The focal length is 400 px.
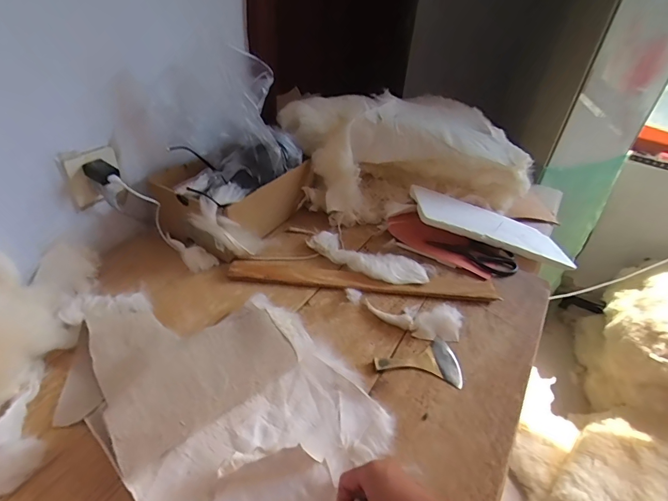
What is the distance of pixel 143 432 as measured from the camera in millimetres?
447

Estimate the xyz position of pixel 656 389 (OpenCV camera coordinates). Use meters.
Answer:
(1.217, 0.524, 1.493)

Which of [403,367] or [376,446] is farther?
[403,367]

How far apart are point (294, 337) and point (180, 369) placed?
0.160m

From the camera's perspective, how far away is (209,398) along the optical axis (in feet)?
1.609

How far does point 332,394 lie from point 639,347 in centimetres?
149.0

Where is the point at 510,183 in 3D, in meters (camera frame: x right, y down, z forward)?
(0.453, -0.173, 1.013)

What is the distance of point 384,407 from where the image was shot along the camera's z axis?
544 mm

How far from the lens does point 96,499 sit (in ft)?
1.388

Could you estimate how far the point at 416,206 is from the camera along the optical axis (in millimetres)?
895

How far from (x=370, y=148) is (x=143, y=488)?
78.1cm

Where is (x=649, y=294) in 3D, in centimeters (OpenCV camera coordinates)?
(131.5, 18.2, 164.7)

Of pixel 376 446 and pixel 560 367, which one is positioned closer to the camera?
pixel 376 446

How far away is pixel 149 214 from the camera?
818 millimetres

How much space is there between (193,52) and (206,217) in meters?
0.289

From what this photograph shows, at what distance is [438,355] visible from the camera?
2.075ft

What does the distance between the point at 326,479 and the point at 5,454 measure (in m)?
0.356

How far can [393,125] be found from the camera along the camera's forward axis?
911 millimetres

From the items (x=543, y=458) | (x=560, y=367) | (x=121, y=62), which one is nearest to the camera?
(x=121, y=62)

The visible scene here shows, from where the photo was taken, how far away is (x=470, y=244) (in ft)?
2.786

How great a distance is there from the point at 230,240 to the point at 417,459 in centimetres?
46.7

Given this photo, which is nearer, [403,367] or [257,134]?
[403,367]

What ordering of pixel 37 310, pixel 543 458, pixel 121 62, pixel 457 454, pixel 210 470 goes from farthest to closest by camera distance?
pixel 543 458
pixel 121 62
pixel 37 310
pixel 457 454
pixel 210 470
